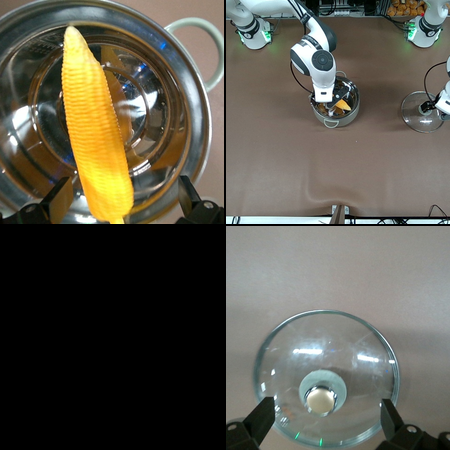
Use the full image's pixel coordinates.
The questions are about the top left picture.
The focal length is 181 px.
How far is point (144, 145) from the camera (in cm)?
27.2
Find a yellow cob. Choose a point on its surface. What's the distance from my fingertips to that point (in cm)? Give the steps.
Where the fingertips would meet: pixel (126, 178), depth ≈ 16.4 cm
Yellow cob: pixel (95, 135), depth ≈ 18.4 cm
Ahead = object depth − fingertip depth = 18.4 − 16.4 = 2.0 cm
Right of the fingertips ≈ -3.2 cm
Down from the fingertips ≈ -3.7 cm
Distance = √(ahead² + right² + down²) = √(2.0² + (-3.2)² + (-3.7)²) = 5.3 cm
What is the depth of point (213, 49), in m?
0.274
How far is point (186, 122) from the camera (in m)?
0.185
